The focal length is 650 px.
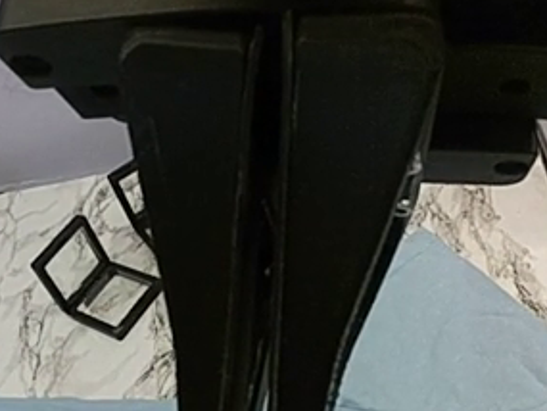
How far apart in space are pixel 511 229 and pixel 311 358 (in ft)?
1.617

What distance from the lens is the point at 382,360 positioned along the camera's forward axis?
472mm

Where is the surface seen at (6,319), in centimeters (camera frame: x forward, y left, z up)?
(60.9, 26.9, -11.4)

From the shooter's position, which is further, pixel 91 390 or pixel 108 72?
pixel 91 390

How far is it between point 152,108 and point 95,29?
18mm

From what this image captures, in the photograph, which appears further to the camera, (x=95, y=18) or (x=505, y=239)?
(x=505, y=239)

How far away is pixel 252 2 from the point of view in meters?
0.088

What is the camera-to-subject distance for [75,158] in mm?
828

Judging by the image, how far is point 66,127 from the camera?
0.797m

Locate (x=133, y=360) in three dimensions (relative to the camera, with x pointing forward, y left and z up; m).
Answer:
(0.533, 0.119, -0.132)

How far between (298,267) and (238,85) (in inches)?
1.01

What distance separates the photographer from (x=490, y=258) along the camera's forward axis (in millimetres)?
518

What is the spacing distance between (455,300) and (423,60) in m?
0.440

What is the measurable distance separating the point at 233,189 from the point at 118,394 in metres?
0.468

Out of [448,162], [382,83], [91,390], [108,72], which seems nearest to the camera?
[382,83]

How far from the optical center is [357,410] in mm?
446

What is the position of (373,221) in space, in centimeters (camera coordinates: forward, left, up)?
(8.5, -1.3, -0.2)

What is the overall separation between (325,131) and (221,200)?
1.7 centimetres

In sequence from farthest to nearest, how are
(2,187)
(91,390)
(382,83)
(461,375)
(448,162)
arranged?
(2,187)
(91,390)
(461,375)
(448,162)
(382,83)

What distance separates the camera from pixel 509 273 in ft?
1.646

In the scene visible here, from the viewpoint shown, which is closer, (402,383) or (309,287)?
(309,287)

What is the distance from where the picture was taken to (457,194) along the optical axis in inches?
23.00

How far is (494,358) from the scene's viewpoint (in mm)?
446
